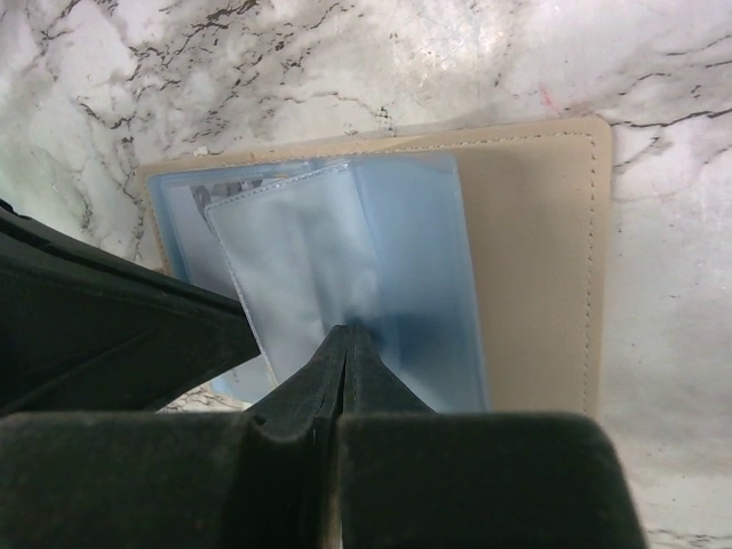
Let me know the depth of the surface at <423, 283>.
13.3 cm
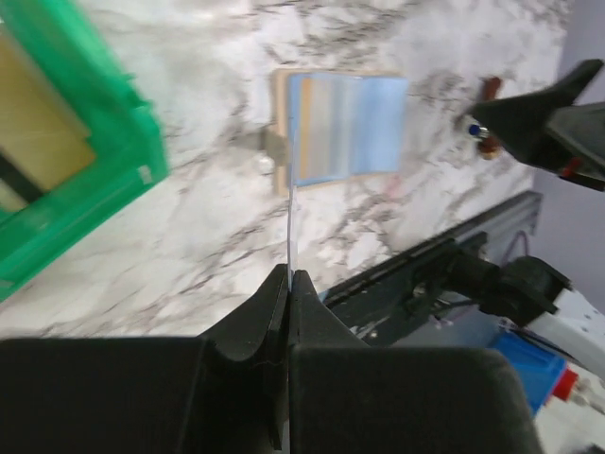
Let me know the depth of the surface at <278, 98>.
30.3 cm
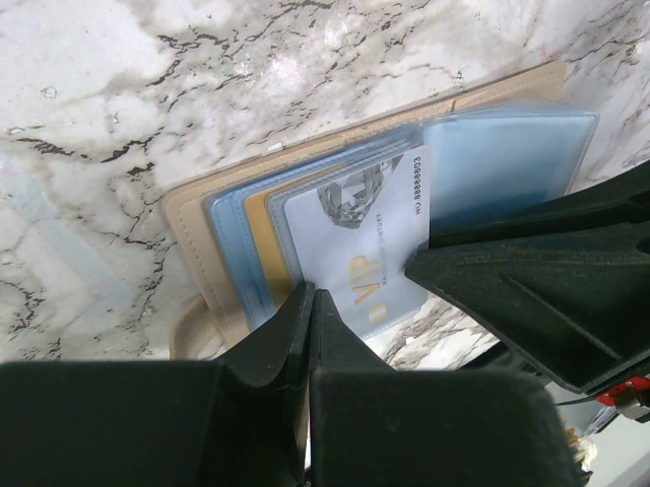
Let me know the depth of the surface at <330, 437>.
2.9 cm
